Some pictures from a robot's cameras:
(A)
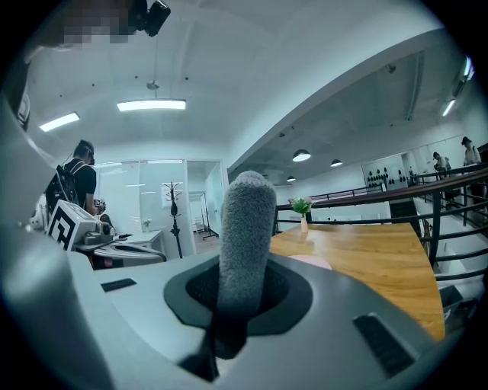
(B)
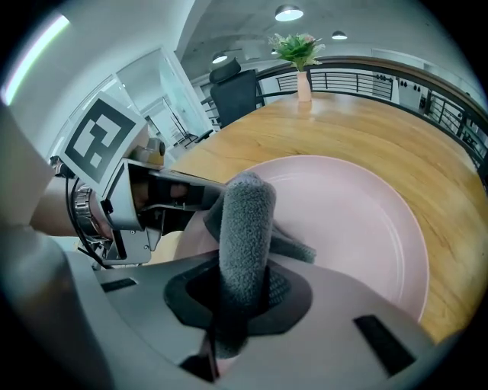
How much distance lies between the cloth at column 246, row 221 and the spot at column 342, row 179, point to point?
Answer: 13 centimetres
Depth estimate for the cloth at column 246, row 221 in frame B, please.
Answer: 7 centimetres
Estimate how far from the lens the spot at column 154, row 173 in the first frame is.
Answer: 230 centimetres
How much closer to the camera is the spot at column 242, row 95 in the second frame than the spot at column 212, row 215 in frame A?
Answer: 346 centimetres
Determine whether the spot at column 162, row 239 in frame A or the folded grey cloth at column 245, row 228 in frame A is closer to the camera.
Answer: the folded grey cloth at column 245, row 228 in frame A
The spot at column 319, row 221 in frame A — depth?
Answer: 110 centimetres
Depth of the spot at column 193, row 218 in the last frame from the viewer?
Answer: 13 centimetres
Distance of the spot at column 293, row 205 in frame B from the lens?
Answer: 14 centimetres
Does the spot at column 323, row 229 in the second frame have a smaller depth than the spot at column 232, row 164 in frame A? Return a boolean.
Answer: true
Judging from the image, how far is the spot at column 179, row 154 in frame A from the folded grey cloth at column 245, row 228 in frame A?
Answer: 317 centimetres
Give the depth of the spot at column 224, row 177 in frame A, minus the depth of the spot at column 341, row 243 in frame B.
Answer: 308 centimetres
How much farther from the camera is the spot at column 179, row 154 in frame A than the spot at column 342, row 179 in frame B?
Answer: 249 centimetres
